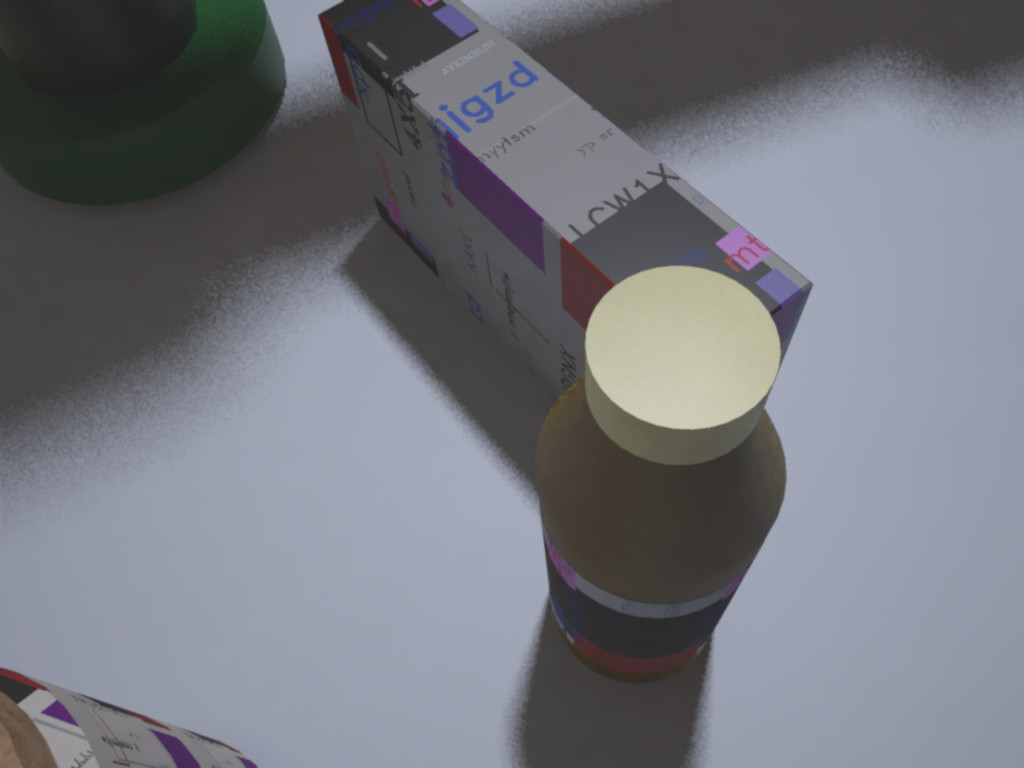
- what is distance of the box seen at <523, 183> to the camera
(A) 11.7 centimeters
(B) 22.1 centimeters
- (B)
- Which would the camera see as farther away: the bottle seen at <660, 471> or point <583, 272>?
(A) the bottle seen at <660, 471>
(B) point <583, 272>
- (B)
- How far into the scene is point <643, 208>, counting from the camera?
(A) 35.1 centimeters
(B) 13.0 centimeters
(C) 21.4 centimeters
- (C)
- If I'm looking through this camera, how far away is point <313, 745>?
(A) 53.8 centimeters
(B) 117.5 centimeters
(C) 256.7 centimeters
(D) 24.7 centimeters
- (D)
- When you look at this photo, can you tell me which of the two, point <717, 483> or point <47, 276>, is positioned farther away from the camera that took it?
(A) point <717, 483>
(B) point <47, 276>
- (B)
